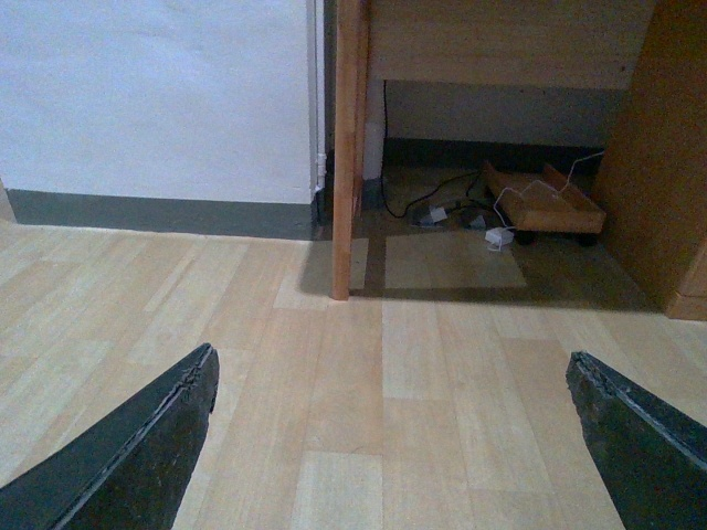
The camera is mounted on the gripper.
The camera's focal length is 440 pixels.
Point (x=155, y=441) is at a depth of 3 in.
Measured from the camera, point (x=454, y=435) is 28 in away.
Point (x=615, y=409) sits 3 in from the camera.
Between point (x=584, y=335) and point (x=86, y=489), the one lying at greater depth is point (x=584, y=335).
